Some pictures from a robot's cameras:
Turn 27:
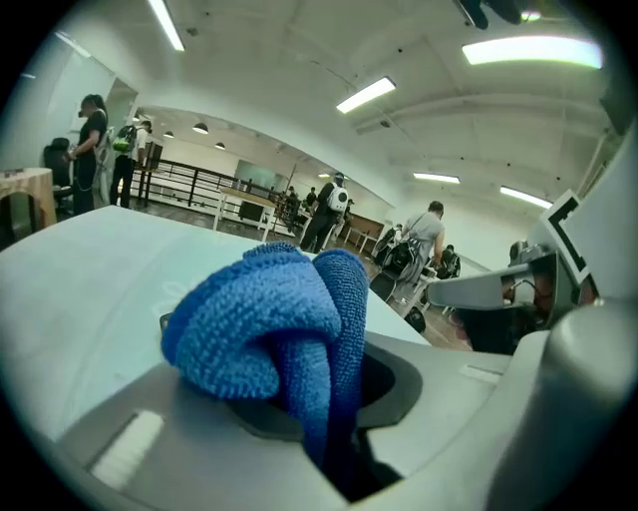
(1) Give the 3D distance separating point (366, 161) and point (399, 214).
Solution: 2.34 m
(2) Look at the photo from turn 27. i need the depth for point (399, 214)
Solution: 5.14 m
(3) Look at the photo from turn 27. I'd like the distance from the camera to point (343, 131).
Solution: 3.35 m
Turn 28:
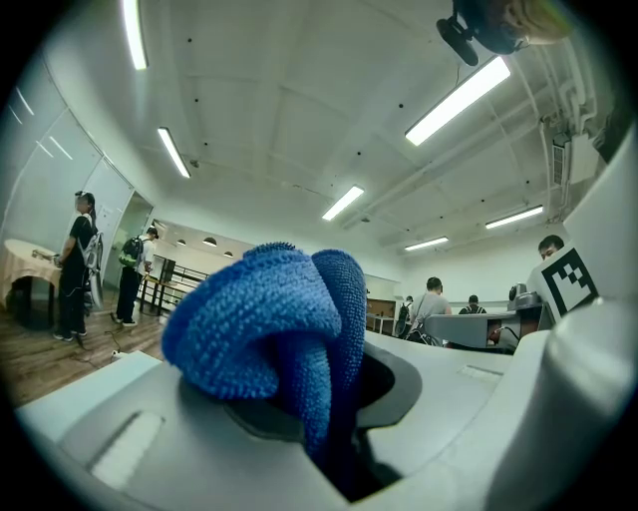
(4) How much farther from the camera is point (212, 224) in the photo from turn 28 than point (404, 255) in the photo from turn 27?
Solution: 1.74 m
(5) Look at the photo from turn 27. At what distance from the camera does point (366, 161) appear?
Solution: 3.99 m
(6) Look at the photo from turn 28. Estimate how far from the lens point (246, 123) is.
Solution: 1.98 m
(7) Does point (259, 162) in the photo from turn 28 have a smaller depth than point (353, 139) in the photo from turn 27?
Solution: Yes
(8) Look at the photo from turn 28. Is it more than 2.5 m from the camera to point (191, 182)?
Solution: Yes
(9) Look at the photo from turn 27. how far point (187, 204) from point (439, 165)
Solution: 6.47 m
